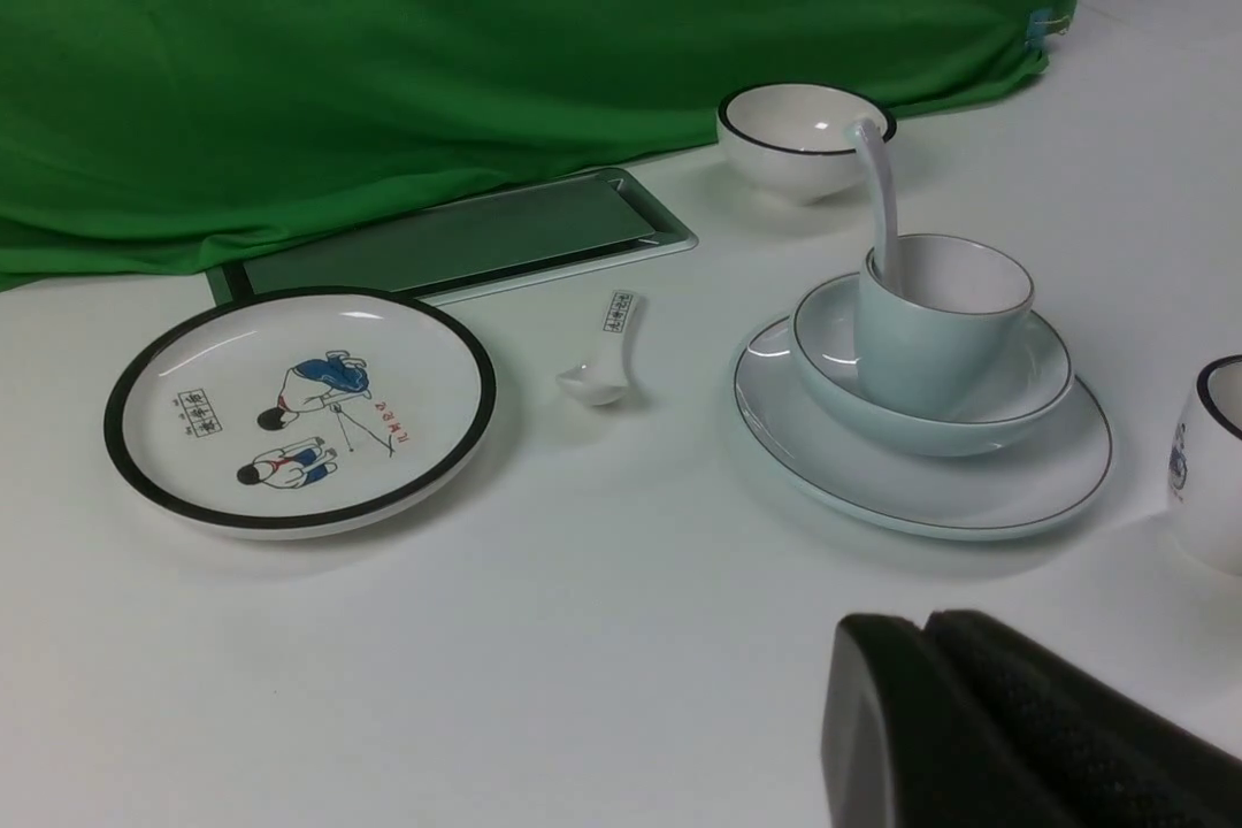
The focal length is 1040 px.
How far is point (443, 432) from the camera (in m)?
0.510
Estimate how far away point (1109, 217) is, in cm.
69.2
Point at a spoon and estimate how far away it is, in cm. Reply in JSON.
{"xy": [593, 381], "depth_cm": 53.6}
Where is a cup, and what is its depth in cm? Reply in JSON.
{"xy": [941, 320], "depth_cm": 44.9}
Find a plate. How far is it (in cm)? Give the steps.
Position in the image: (303, 406)
Endpoints: (106, 414), (491, 414)
Size in pixels = 491 - 106 = 385 px
Physical size ~ 18.6 cm
Distance = focal length * physical size / size in pixels = 1040 * 18.6 / 385 = 50.2 cm
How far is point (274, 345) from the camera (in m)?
0.570
